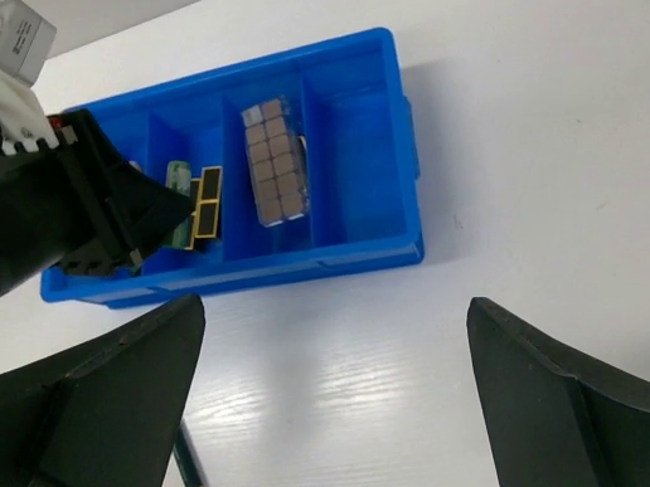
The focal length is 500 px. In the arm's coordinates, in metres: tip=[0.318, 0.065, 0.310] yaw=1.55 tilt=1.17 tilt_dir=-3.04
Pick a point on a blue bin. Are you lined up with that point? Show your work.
Blue bin: at (339, 83)
Spot straight below the gripper: (443, 361)
Offset right in the image ≈ -0.084 m
Offset up in the image ≈ 0.261 m
Image right, in the arm's axes = (cos(yaw), sin(yaw)) = (cos(1.55), sin(1.55)) = (0.021, 1.000)
Image up, in the arm's axes = (-sin(yaw), cos(yaw)) = (-1.000, 0.021)
Move = offset right * image right + offset up * image up = -0.084 * (0.021, 1.000) + 0.261 * (-1.000, 0.021) = (-0.263, -0.079) m
Target = tip + move = (0.318, 0.065) + (-0.263, -0.079) = (0.055, -0.014) m
Length of the move = sqrt((-0.263)^2 + (-0.079)^2) = 0.275 m
Lined up (within 0.02 m)? 0.275 >= 0.02, so no
